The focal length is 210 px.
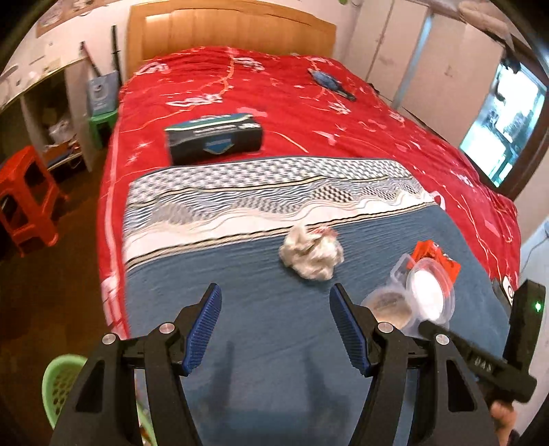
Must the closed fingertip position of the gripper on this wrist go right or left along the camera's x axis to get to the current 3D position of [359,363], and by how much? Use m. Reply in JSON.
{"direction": "right", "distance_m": 0.032}

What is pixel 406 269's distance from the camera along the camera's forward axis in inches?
9.55

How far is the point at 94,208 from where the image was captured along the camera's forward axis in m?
0.802

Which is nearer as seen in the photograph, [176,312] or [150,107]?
[176,312]

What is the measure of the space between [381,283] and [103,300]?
1.241 ft

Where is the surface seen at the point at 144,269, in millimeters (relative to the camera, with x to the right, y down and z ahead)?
(-148, 42, 207)

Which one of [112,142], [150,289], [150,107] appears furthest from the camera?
[150,107]

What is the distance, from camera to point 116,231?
0.256 meters

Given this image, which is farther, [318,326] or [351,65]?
[351,65]

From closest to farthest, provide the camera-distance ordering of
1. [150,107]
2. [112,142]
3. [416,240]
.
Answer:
[416,240]
[112,142]
[150,107]

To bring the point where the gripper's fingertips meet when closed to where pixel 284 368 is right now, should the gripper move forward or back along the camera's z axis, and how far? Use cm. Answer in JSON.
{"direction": "forward", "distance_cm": 3.4}

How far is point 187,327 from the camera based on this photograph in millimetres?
75

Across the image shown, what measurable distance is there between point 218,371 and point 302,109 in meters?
0.683

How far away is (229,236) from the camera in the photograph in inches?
9.86

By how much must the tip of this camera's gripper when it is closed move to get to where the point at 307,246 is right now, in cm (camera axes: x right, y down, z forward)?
(3.5, -2.1, 8.1)

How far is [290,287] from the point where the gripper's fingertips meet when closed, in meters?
0.099

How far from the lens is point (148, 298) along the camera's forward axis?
188 millimetres

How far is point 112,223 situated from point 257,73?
113.2 centimetres

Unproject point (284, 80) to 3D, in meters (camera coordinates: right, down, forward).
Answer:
(0.057, -0.843, 0.947)

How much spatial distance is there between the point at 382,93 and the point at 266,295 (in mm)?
2160

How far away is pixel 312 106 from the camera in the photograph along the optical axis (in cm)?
62.3

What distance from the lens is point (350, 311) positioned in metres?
0.086

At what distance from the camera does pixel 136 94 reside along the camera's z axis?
0.571 metres

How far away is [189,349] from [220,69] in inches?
49.53

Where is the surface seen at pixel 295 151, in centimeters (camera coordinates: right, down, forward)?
(4.4, -16.7, 40.8)

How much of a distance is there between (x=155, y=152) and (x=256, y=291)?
337 millimetres

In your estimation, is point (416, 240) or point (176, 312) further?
point (416, 240)
